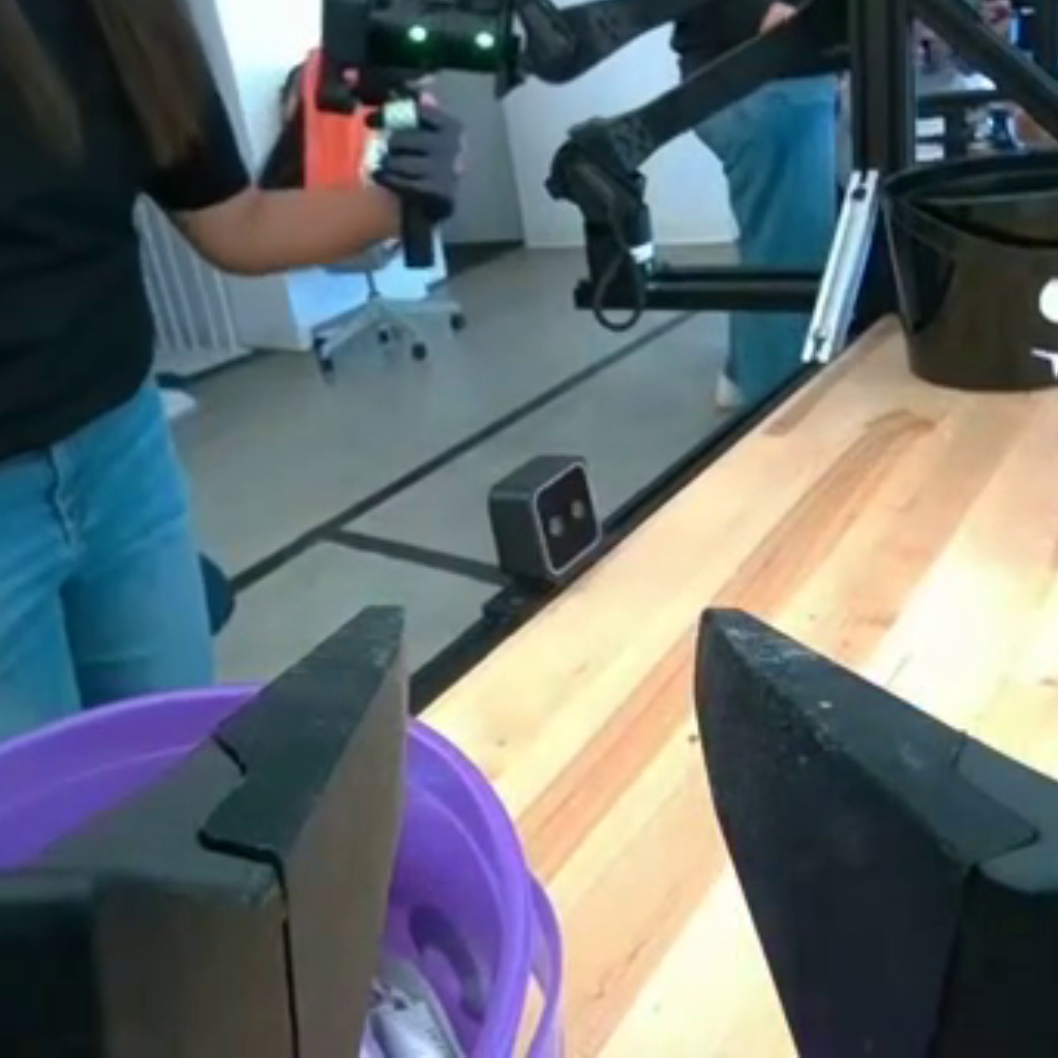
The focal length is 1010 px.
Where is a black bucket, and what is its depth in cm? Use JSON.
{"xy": [1006, 293], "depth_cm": 55.8}
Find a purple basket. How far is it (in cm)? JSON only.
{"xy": [13, 798], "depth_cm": 21.6}
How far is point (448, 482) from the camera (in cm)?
289.4
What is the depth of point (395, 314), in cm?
446.3
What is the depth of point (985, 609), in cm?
39.8
